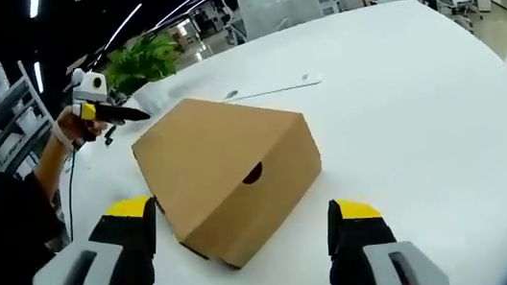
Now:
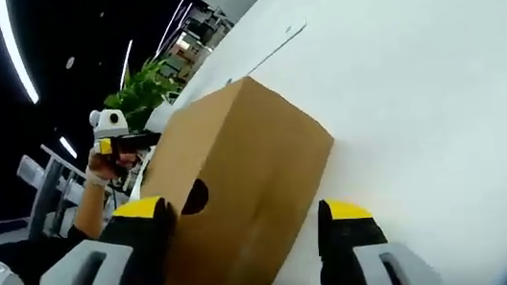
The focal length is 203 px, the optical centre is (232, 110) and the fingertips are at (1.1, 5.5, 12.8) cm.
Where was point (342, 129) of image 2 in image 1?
[335, 162]
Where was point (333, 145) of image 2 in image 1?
[320, 173]
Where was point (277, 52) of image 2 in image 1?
[290, 90]
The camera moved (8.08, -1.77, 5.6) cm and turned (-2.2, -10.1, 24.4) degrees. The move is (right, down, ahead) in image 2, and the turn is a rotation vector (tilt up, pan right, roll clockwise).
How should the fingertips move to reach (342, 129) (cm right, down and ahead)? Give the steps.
In image 1: (335, 162)
Lens distortion: too large to triangulate
Estimated depth: about 14.5 cm
Right of the camera: about 8.8 cm
Down from the camera: about 1.5 cm
Offset = (right, down, depth) - fingertips = (8.8, 1.5, 14.5) - (1.1, 5.5, 12.8) = (7.7, -4.0, 1.7) cm
Would closing now pinch that exact spot? no
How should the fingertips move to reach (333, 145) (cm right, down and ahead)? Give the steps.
In image 1: (320, 173)
Lens distortion: too large to triangulate
Estimated depth: about 14.5 cm
Right of the camera: about 8.0 cm
Down from the camera: about 2.8 cm
Offset = (right, down, depth) - fingertips = (8.0, 2.8, 14.5) - (1.1, 5.5, 12.8) = (6.9, -2.7, 1.7) cm
Would closing now pinch that exact spot? no
